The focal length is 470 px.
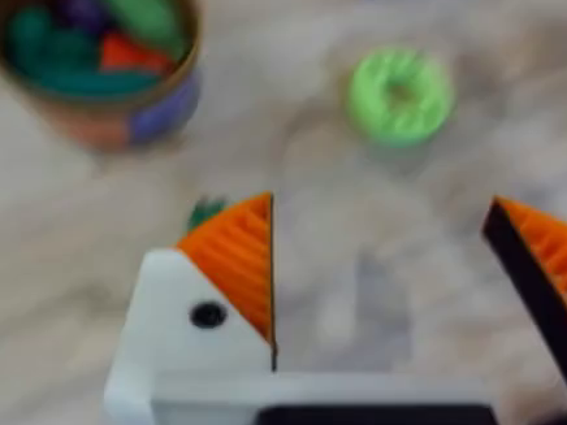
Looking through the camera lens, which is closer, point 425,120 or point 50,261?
point 50,261

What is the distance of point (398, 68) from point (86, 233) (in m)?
0.302

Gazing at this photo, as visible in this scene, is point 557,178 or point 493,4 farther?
point 493,4

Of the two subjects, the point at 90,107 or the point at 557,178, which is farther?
the point at 557,178

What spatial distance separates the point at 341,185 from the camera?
407 millimetres

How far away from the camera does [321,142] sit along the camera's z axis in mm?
417

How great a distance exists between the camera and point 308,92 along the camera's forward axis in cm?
43.1

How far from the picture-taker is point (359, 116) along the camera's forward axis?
42.2cm

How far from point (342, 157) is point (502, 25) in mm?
249

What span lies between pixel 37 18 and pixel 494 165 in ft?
1.297

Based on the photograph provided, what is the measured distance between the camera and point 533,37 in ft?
1.662

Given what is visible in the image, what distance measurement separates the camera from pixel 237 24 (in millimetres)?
441

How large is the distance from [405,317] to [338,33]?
0.273 meters

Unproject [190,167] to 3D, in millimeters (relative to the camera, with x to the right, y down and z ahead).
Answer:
(-77, -37, 386)

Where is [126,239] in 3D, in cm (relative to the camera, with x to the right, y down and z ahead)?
(-12.0, 2.1, 35.9)

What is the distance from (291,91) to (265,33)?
66 millimetres

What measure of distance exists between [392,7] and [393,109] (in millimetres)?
135

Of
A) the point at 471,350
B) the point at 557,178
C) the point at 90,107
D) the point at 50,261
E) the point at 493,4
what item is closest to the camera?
the point at 90,107

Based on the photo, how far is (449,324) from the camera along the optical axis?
387 mm

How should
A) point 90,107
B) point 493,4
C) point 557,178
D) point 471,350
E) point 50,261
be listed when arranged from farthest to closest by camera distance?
point 493,4
point 557,178
point 471,350
point 50,261
point 90,107

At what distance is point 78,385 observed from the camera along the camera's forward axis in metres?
0.326

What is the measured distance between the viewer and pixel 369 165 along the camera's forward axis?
1.370 feet

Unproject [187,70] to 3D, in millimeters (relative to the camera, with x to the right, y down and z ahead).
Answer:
(-66, -98, 325)
